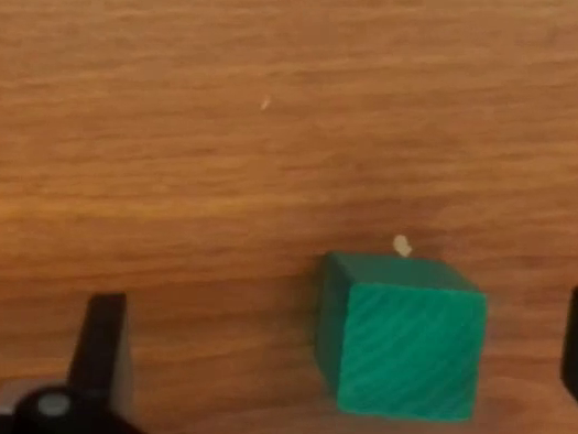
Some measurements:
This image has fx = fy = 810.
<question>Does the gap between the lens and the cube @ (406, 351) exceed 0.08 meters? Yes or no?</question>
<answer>yes</answer>
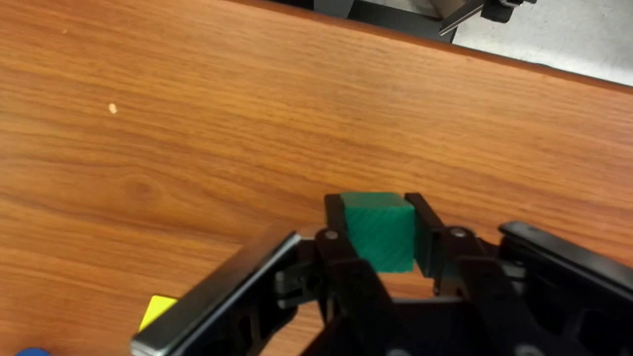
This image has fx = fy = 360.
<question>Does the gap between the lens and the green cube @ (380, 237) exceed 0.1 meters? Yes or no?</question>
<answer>yes</answer>
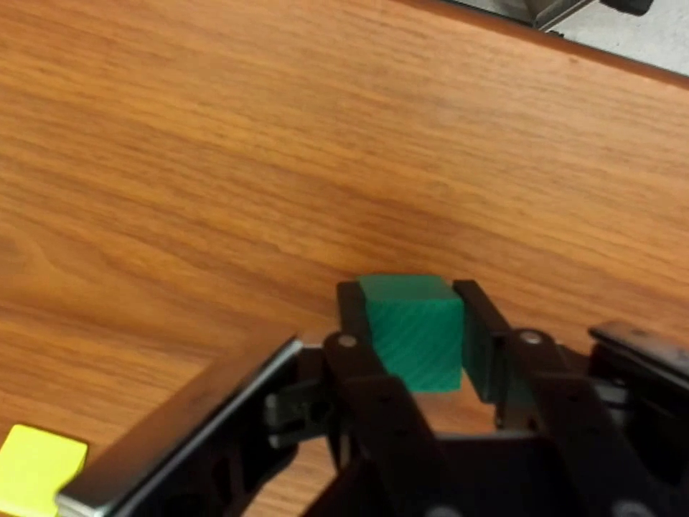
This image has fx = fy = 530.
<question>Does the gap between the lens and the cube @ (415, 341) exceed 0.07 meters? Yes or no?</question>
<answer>yes</answer>
